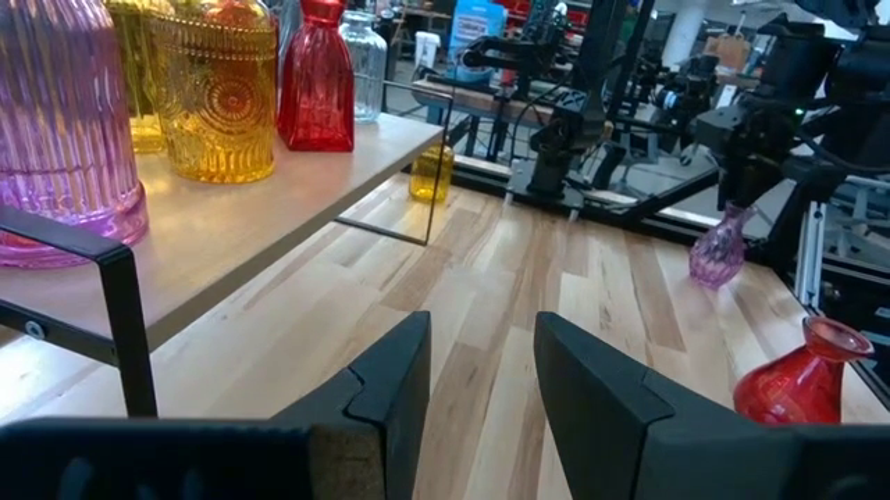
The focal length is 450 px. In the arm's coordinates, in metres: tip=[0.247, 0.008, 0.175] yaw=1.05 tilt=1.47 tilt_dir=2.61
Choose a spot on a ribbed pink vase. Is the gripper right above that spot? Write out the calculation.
Ribbed pink vase: pixel (70, 181)
Spot straight below the gripper: below the picture
Error right in the picture ≈ -0.154 m
Error up in the picture ≈ 0.072 m
Picture right, in the arm's axes = (cos(yaw), sin(yaw)) = (cos(1.05), sin(1.05)) = (0.498, 0.867)
Picture up, in the arm's axes = (-sin(yaw), cos(yaw)) = (-0.867, 0.498)
Move = error right × picture right + error up × picture up = -0.154 × (0.498, 0.867) + 0.072 × (-0.867, 0.498) = (-0.139, -0.098) m
Goal = tip + move = (0.247, 0.008) + (-0.139, -0.098) = (0.108, -0.090) m
Distance to move = √((-0.139)² + (-0.098)²) = 0.170 m
Lined up (within 0.02 m)? 0.170 ≥ 0.02, so no
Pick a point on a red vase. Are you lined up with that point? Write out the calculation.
Red vase: pixel (786, 393)
Spot straight below the gripper: below the picture
Error right in the picture ≈ 0.274 m
Error up in the picture ≈ 0.171 m
Picture right, in the arm's axes = (cos(yaw), sin(yaw)) = (cos(1.05), sin(1.05)) = (0.498, 0.867)
Picture up, in the arm's axes = (-sin(yaw), cos(yaw)) = (-0.867, 0.498)
Move = error right × picture right + error up × picture up = 0.274 × (0.498, 0.867) + 0.171 × (-0.867, 0.498) = (-0.012, 0.323) m
Goal = tip + move = (0.247, 0.008) + (-0.012, 0.323) = (0.235, 0.331) m
Distance to move = √((-0.012)² + 0.323²) = 0.323 m
Lined up (within 0.02 m)? 0.323 ≥ 0.02, so no
